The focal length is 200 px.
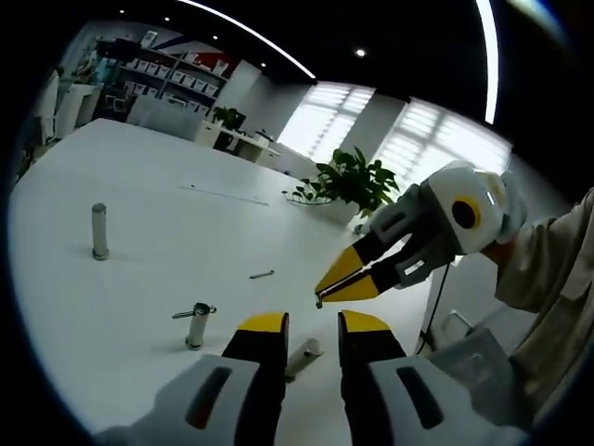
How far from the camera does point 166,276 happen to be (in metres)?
0.187

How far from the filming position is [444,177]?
122mm

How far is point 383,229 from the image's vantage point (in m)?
0.160

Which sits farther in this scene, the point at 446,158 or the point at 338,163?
the point at 446,158

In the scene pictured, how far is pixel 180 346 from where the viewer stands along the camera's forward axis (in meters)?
0.130

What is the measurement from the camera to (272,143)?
13.507 ft

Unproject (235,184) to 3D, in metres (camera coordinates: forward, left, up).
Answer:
(0.612, 0.251, 0.140)

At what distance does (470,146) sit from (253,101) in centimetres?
510.1

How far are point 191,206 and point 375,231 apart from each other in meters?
0.359

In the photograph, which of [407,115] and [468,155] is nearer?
[468,155]

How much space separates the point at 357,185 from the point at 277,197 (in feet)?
1.184

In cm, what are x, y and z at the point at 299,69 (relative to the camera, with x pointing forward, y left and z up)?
(375.4, 28.1, 392.9)

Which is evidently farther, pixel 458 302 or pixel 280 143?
pixel 280 143

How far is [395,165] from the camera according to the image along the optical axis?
2421 mm

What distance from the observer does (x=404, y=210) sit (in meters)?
0.159

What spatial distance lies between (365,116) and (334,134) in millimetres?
647

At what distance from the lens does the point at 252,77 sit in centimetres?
400.6
